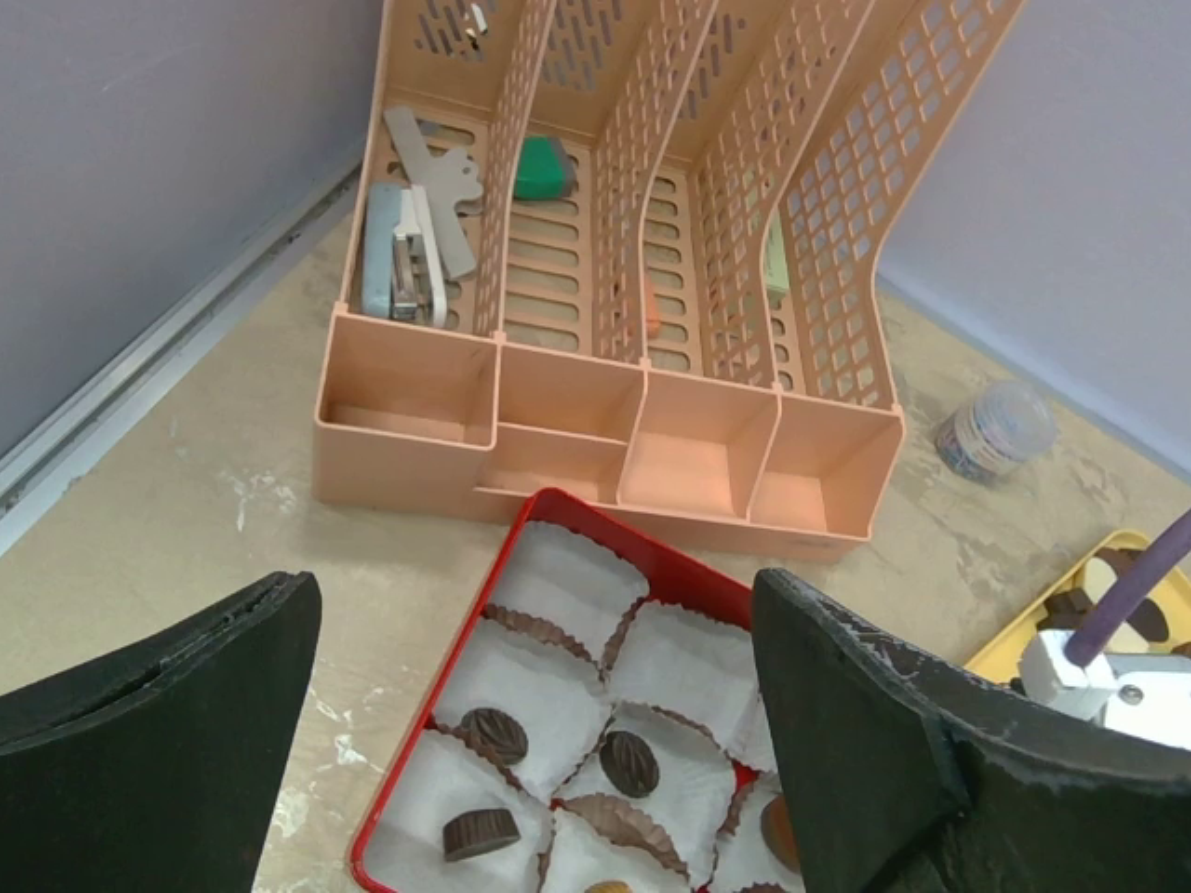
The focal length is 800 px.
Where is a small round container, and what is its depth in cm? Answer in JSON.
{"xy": [998, 432], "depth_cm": 55.2}
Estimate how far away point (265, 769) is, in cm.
12.1
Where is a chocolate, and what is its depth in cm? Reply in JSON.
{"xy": [482, 828], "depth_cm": 36.3}
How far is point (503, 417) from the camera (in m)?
0.466
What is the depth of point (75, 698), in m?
0.085
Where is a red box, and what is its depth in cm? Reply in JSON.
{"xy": [696, 586], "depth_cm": 43.0}
